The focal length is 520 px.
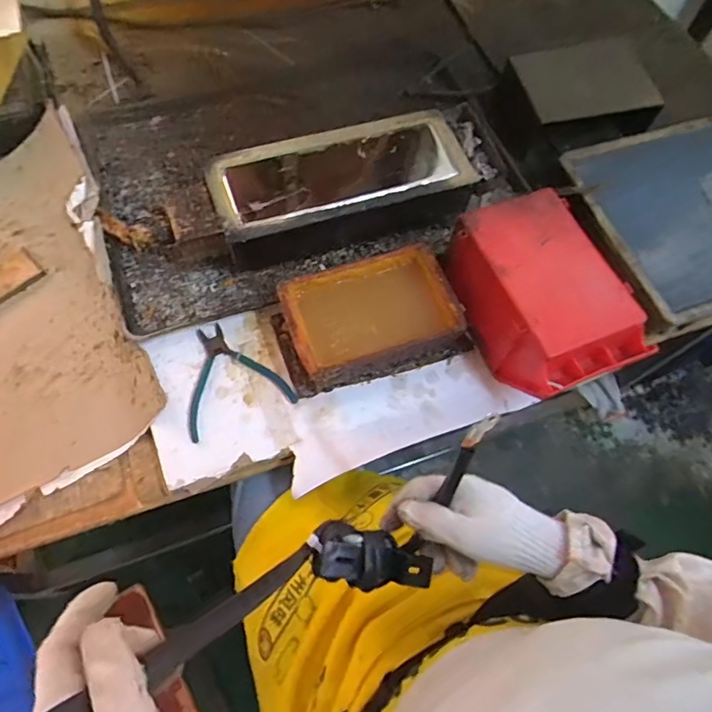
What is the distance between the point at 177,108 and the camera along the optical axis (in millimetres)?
829

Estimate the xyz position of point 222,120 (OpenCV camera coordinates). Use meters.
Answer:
(-0.212, -0.373, 0.823)

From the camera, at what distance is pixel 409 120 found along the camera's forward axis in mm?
746

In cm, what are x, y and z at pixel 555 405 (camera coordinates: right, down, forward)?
(54.2, 13.5, 141.2)

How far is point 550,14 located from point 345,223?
2.565ft

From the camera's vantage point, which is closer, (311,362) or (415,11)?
(311,362)

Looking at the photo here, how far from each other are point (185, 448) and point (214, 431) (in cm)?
3.7

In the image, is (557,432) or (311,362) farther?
(557,432)

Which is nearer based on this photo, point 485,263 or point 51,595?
point 485,263

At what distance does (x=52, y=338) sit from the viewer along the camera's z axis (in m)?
0.678

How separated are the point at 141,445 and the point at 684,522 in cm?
163.7

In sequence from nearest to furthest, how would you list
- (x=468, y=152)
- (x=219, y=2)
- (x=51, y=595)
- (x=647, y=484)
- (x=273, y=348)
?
1. (x=273, y=348)
2. (x=468, y=152)
3. (x=219, y=2)
4. (x=51, y=595)
5. (x=647, y=484)

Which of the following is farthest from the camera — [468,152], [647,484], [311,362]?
[647,484]

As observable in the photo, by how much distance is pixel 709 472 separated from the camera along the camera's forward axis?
1600mm

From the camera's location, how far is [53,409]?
639mm

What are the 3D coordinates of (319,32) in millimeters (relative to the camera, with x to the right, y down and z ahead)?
(-67, -594, 954)

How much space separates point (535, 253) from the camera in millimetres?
619

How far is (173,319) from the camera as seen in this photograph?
2.212 ft

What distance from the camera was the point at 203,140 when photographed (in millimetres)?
809

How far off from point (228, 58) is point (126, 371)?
0.610 meters

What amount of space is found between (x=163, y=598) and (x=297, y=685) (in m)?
0.890

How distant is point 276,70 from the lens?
2.974 feet

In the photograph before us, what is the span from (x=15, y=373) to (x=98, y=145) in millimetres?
368
